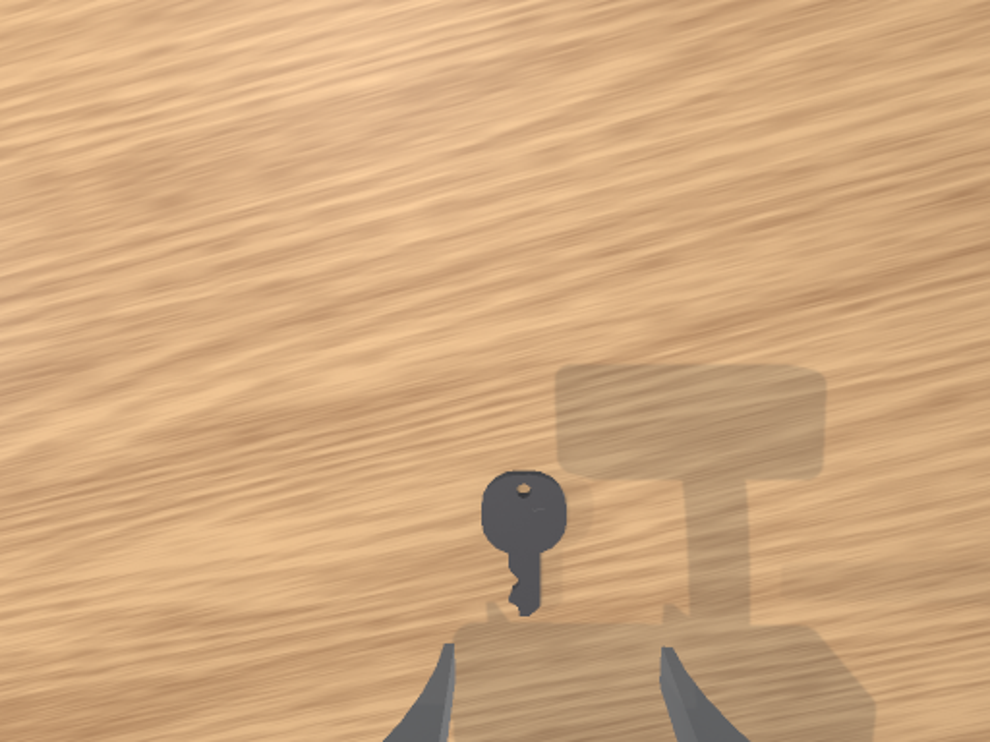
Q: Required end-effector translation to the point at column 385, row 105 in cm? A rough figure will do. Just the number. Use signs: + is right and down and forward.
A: [-4, -13, +4]
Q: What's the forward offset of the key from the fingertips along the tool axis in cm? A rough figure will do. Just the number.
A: 3
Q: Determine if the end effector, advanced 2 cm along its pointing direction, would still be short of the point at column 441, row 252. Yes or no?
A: yes
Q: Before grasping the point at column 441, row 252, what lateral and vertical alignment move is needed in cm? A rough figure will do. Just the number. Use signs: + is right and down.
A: [-3, -9]
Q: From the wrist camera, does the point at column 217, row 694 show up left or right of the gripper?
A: left
